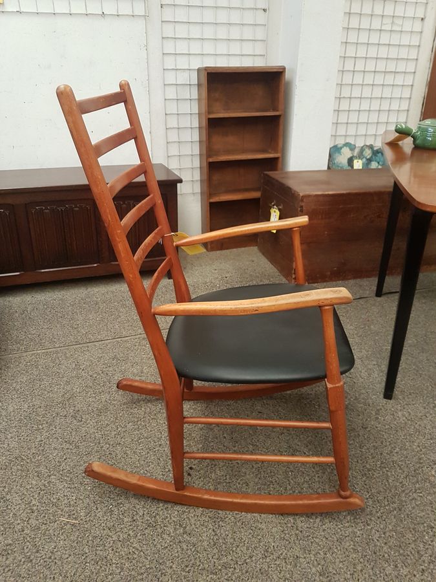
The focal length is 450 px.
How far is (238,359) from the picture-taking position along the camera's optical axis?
1.05 meters

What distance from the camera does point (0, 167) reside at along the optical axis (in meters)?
2.47

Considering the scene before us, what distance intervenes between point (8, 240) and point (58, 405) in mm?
1020

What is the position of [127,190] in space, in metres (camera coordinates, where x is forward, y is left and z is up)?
(2.23, 0.45, 0.50)

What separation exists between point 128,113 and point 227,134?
65.1 inches

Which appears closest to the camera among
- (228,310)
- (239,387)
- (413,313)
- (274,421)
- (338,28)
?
(228,310)

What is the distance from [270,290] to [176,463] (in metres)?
0.54

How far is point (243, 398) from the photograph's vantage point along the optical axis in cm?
152

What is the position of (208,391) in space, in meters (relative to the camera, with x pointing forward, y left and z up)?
(1.47, 0.03, -0.33)

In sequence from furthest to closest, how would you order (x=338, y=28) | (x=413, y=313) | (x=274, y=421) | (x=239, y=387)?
1. (x=338, y=28)
2. (x=413, y=313)
3. (x=239, y=387)
4. (x=274, y=421)

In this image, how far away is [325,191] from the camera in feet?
7.10

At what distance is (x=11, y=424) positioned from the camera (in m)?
1.43

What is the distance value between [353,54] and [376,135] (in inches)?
21.3

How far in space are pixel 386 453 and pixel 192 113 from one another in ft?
7.07

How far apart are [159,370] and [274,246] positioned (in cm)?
167

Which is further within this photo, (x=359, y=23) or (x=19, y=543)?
(x=359, y=23)

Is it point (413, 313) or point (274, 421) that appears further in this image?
point (413, 313)

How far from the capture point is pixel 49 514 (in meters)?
1.14

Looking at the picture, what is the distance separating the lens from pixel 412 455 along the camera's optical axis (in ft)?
4.30

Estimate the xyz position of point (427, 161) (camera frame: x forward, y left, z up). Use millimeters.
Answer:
(1594, -747, 461)

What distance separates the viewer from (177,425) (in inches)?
41.6

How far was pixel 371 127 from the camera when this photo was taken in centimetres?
303
